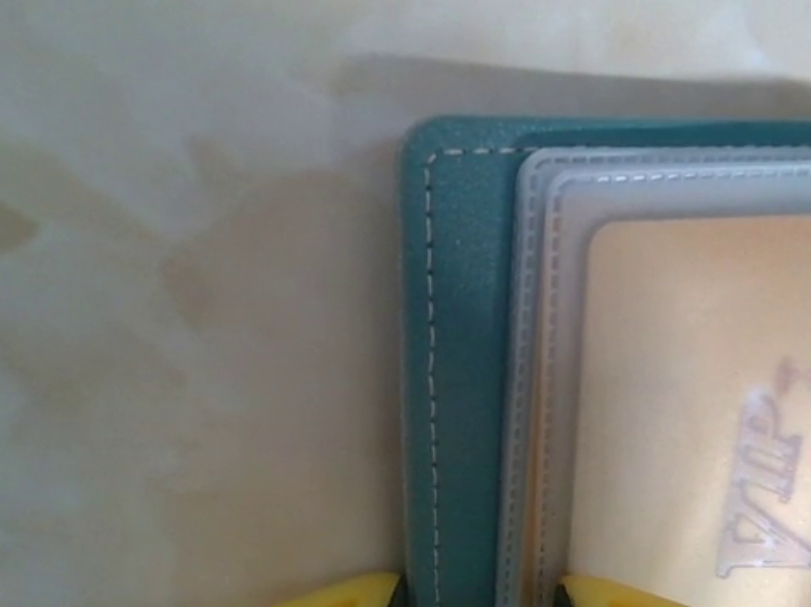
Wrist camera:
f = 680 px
### If the image were flipped so that up becomes down, which side of the orange card at (748, 440) would the teal wallet at (459, 373) be on, right or left? Format: JSON
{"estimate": "left"}

### Which side of the orange card at (748, 440), left or right, should a spoon go if it must sit between the orange card at (748, 440) and the teal wallet at (459, 373) in the picture? Format: JSON
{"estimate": "left"}

